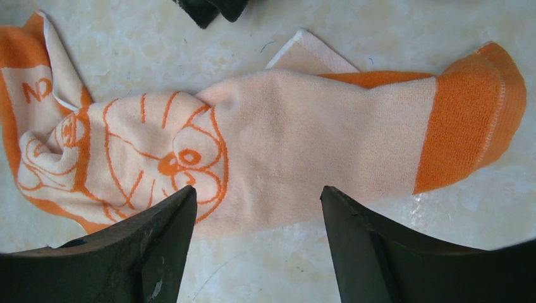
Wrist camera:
[INFO] the towel near (380, 134) approach depth from the gripper tips: 0.09 m
[INFO] end effector lateral offset to the towel near (380, 134): right by 0.11 m
